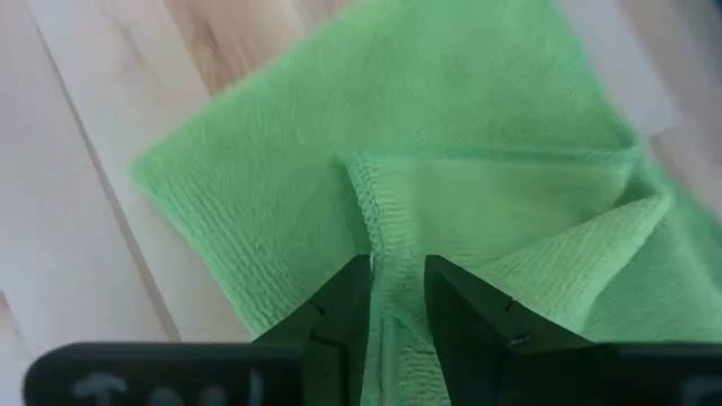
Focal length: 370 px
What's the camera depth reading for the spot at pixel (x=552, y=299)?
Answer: 4 inches.
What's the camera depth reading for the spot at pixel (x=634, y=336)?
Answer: 5 inches.
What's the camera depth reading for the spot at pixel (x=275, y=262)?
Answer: 5 inches.
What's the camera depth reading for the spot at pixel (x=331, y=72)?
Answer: 5 inches.
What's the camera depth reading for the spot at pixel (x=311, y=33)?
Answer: 5 inches.
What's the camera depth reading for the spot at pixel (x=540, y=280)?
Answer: 4 inches.
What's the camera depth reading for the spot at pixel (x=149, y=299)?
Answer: 5 inches.
